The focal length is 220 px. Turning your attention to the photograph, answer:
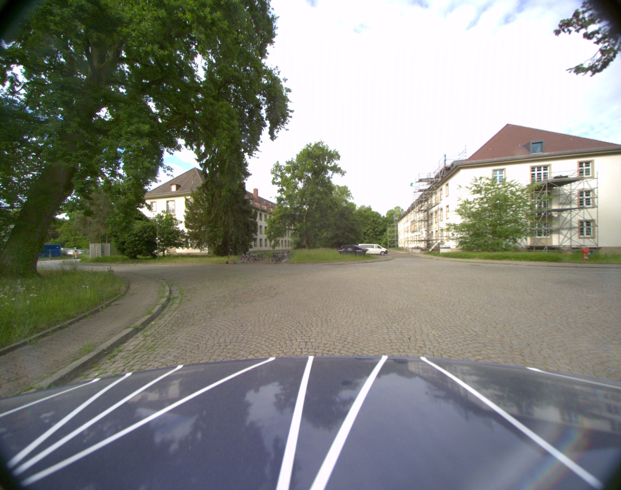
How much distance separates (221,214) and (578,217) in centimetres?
4296

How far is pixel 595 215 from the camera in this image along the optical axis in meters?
25.3

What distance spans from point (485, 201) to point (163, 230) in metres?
38.5

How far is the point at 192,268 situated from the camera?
723 inches

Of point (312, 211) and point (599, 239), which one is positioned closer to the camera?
point (599, 239)

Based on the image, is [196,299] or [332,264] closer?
[196,299]

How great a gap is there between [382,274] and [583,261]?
17.1m

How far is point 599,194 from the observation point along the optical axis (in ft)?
82.8

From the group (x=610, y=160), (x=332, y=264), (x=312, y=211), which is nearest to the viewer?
(x=332, y=264)

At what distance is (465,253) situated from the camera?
23.1 meters

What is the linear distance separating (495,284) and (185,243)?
1206 inches

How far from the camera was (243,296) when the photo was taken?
790cm

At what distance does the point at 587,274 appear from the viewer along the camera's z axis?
10.9 m

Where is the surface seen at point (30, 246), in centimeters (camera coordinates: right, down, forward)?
(-1294, -3, 1003)

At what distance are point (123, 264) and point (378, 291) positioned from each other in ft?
96.6

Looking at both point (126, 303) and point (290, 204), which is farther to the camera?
point (290, 204)

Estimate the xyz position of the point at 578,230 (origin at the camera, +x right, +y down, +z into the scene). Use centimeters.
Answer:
(3146, -204, 2573)

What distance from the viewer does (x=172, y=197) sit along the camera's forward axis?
41.3 meters

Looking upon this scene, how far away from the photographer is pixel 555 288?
7895 millimetres

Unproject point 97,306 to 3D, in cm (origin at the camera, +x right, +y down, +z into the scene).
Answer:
(-591, 163, 602)

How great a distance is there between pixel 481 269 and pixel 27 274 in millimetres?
23834

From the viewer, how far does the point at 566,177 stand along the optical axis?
23.5m

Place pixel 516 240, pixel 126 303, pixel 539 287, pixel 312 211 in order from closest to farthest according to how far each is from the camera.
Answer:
pixel 126 303 → pixel 539 287 → pixel 516 240 → pixel 312 211
